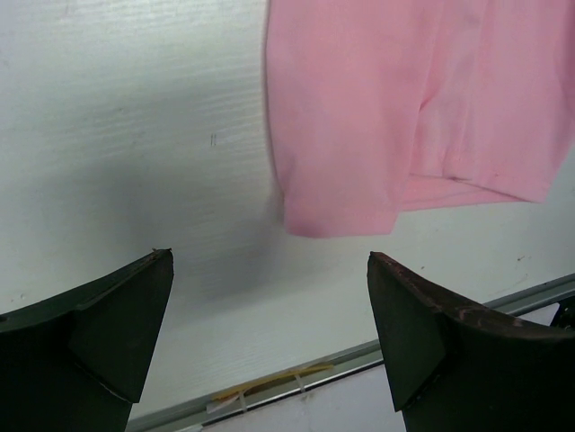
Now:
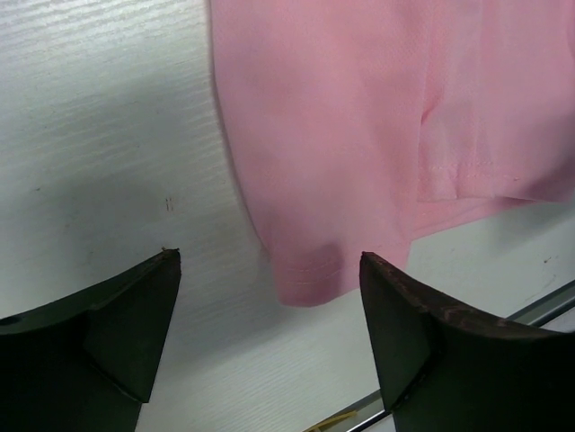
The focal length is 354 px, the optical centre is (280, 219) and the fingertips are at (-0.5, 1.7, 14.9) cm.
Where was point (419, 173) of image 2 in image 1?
[413, 150]
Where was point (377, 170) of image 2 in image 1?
[379, 142]
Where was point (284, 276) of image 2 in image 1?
[293, 221]
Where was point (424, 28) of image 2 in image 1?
[432, 32]
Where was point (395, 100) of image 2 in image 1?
[401, 87]
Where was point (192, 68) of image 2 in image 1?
[247, 62]
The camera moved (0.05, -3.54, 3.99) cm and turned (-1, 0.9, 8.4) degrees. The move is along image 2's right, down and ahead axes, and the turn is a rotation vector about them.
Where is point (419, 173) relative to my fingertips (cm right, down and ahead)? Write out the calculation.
In image 1: (413, 150)
Lens distortion: small
Without the rotation = (413, 150) rotated by (1, -0.9, -8.4) degrees = (395, 126)
Disparity in y = 126 − 173 = -47 px
Pixels from centre = 126 − 219 = -93 px
Depth = (focal length × move down − pixels from centre × move ahead) ÷ disparity = (354 × (-3.54) − (-93) × 3.99) ÷ (-47) = (-1253.16 − (-371.07)) ÷ (-47) = -882.09 ÷ (-47) = 18.8 cm
Right of the camera = (x − centre x) × depth ÷ focal length = (419 − 280) × 18.8 ÷ 354 = 7.4 cm
Down from the camera = (y − centre y) × depth ÷ focal length = (173 − 219) × 18.8 ÷ 354 = -2.4 cm
Offset = (right, down, depth) − fingertips = (7.4, -2.4, 18.8) − (-0.5, 1.7, 14.9) = (7.9, -4.1, 3.9) cm
If I closed now, would that point be between the fingertips? no
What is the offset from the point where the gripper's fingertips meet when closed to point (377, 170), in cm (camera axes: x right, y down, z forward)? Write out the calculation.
In image 1: (379, 142)
Lens distortion: small
Without the rotation = (379, 142) rotated by (1, -0.9, -8.4) degrees = (361, 123)
Disparity in y = 123 − 170 = -47 px
Pixels from centre = 123 − 219 = -96 px
Depth = (focal length × move down − pixels from centre × move ahead) ÷ disparity = (354 × (-3.54) − (-96) × 3.99) ÷ (-47) = (-1253.16 − (-383.04)) ÷ (-47) = -870.12 ÷ (-47) = 18.5 cm
Right of the camera = (x − centre x) × depth ÷ focal length = (377 − 280) × 18.5 ÷ 354 = 5.1 cm
Down from the camera = (y − centre y) × depth ÷ focal length = (170 − 219) × 18.5 ÷ 354 = -2.6 cm
Offset = (right, down, depth) − fingertips = (5.1, -2.6, 18.5) − (-0.5, 1.7, 14.9) = (5.6, -4.3, 3.6) cm
If I closed now, would that point be between the fingertips? no
